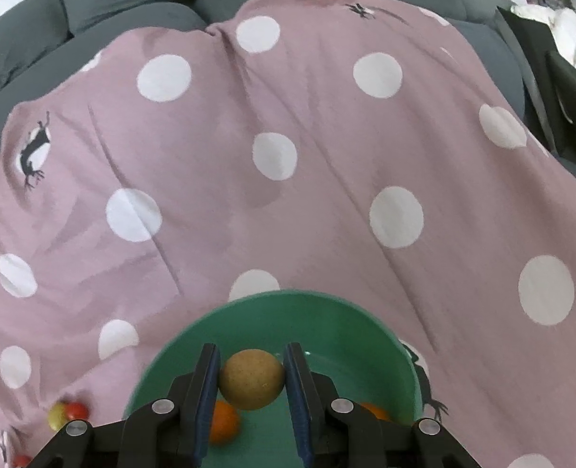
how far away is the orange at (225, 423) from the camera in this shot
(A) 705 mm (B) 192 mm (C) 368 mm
(B)
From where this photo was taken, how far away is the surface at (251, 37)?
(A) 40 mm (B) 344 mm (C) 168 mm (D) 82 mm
(B)
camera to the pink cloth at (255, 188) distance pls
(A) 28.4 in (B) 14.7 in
(B)
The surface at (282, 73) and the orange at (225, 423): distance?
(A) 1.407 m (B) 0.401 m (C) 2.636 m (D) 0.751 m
(B)
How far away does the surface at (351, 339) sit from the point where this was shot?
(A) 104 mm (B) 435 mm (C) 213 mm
(C)
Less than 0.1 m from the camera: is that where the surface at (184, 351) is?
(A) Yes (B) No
(B)
